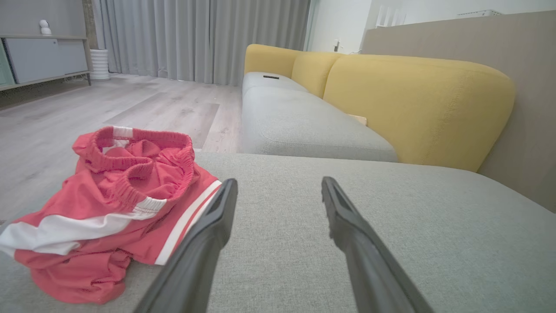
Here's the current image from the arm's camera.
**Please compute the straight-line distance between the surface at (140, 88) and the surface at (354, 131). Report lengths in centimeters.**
Around 280.1 cm, point to point.

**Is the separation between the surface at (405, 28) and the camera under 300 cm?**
yes

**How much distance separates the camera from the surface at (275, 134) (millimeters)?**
741 mm.

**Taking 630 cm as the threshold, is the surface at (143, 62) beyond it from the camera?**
no

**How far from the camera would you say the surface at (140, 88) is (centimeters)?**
Depth: 260.1 cm.

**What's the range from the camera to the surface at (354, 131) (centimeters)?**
Estimated at 84.6 cm.

